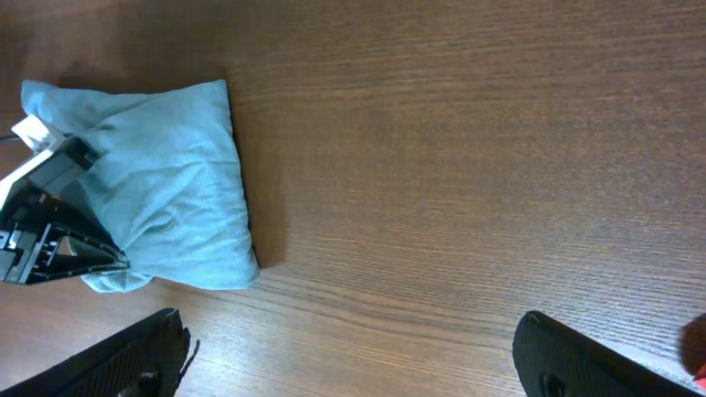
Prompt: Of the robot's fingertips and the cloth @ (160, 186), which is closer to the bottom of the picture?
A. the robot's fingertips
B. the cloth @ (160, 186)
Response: A

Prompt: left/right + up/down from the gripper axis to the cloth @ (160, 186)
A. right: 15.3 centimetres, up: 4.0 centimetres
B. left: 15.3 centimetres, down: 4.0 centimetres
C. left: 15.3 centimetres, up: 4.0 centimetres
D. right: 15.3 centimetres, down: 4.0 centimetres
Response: B

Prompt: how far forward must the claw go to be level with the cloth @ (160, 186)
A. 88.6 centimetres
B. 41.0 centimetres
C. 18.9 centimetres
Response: C

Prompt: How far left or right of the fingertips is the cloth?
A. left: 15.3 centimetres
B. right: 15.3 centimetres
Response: A

